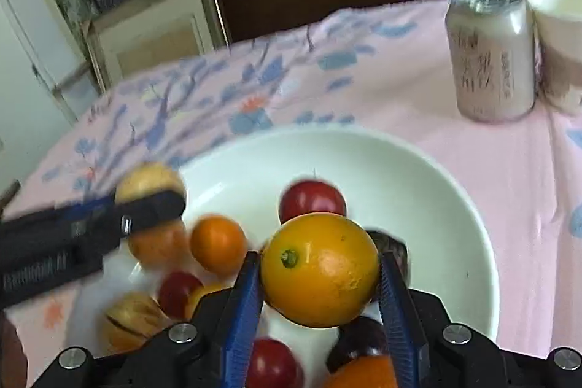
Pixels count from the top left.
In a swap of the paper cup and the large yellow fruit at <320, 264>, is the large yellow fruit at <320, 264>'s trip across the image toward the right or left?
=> right
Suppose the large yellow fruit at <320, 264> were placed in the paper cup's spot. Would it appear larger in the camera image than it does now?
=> no
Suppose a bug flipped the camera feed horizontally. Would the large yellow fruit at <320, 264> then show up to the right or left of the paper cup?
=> right
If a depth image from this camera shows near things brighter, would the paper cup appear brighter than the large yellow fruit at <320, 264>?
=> no
